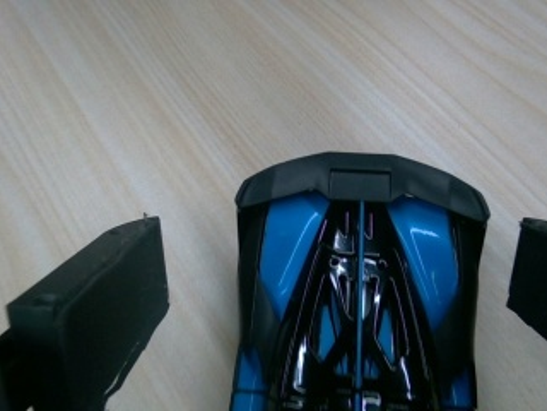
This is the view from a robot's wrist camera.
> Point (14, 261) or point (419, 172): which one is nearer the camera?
point (419, 172)
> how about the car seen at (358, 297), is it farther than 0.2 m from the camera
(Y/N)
N
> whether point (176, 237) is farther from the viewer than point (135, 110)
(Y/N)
N
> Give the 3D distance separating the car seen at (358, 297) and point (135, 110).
approx. 0.120 m
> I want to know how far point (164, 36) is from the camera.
approx. 0.172 m
